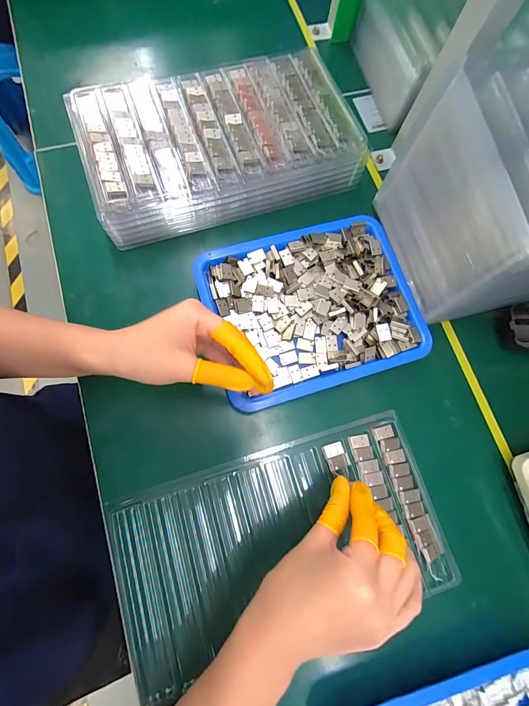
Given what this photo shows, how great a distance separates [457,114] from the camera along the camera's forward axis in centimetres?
27.8

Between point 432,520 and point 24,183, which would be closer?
point 432,520

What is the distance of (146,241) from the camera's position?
0.354 meters

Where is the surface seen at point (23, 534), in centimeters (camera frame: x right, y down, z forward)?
(-16.5, 12.4, 21.7)

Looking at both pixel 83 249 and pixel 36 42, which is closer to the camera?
pixel 83 249

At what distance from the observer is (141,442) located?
0.313 metres

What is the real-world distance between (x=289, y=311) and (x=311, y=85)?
266mm

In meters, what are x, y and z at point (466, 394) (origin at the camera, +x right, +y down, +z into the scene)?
(0.219, 0.045, 0.344)

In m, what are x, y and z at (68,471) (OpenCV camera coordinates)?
(-0.181, 0.110, 0.293)

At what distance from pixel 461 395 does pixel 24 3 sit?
0.776 metres

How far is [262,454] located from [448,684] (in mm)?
232

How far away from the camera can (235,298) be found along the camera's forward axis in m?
0.332

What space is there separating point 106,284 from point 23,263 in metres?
1.217

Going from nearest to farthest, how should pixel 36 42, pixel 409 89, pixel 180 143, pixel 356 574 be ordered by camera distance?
pixel 356 574, pixel 180 143, pixel 409 89, pixel 36 42

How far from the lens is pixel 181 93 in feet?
1.154

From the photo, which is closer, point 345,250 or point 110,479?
point 110,479

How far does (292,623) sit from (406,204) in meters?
0.416

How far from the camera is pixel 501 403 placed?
0.355 metres

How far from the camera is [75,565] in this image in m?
0.269

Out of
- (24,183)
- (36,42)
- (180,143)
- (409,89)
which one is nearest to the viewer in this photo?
(180,143)

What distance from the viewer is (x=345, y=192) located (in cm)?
39.7

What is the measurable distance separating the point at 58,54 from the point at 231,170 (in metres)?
0.347

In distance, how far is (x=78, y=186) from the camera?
0.374 meters
